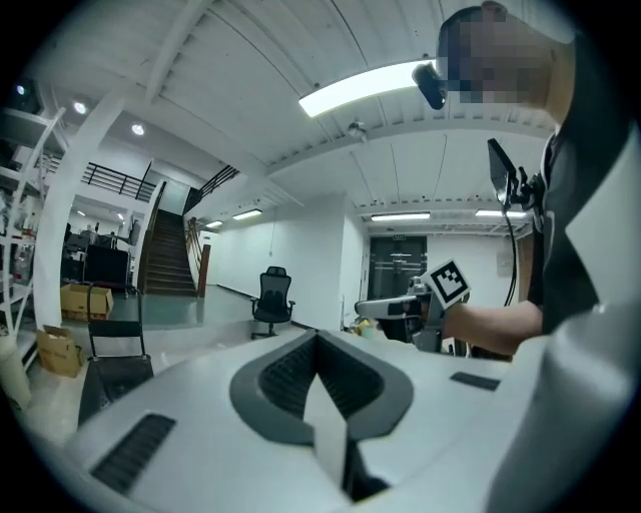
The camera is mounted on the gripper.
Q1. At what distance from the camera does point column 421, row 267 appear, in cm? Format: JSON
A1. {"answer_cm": 420.7}

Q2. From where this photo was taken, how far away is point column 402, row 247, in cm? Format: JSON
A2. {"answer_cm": 458.4}

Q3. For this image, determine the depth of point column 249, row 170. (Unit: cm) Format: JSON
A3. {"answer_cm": 209.5}

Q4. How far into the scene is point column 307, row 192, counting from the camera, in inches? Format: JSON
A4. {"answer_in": 122.1}

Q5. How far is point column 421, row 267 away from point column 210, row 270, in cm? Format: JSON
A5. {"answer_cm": 726.3}

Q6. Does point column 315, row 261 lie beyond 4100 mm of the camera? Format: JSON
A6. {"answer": false}

